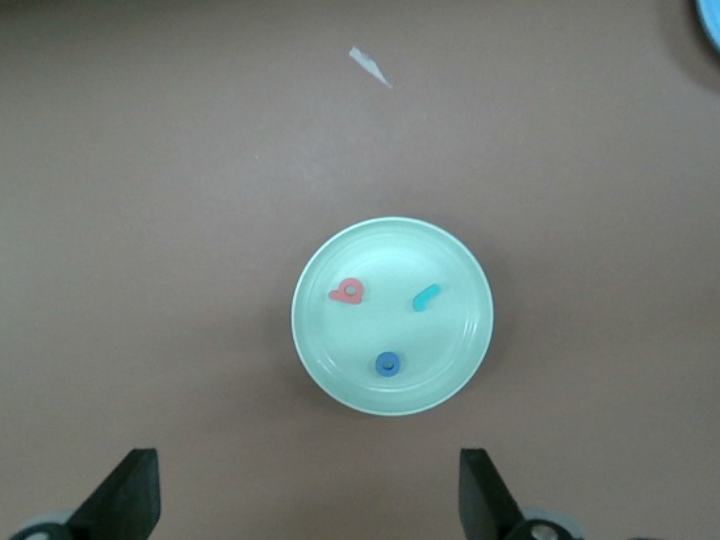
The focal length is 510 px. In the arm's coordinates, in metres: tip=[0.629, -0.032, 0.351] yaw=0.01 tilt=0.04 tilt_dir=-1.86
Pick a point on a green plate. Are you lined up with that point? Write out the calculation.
Green plate: at (419, 310)
Where the gripper would land: (337, 283)
Offset right in the picture ≈ 0.083 m
Offset up in the picture ≈ -0.030 m
Picture right, in the arm's axes = (cos(yaw), sin(yaw)) = (cos(0.01), sin(0.01)) = (1.000, 0.010)
Picture up, in the arm's axes = (-sin(yaw), cos(yaw)) = (-0.010, 1.000)
Move = offset right × picture right + offset up × picture up = 0.083 × (1.000, 0.010) + (-0.030) × (-0.010, 1.000) = (0.083, -0.029) m
Target = tip + move = (0.629, -0.032) + (0.083, -0.029) = (0.712, -0.061) m
Distance to move = √(0.083² + (-0.029)²) = 0.088 m
Lined up (within 0.02 m)? 0.088 ≥ 0.02, so no
